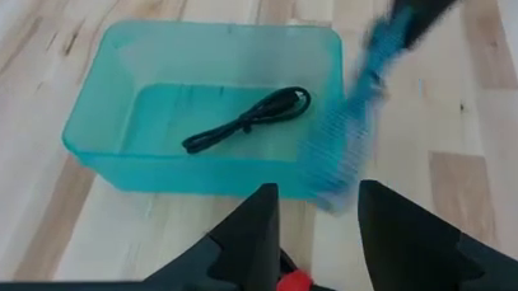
lateral correction for the translucent teal tray at [181, 74]: left
the translucent teal tray at [181, 74] distance from lens (m): 0.377
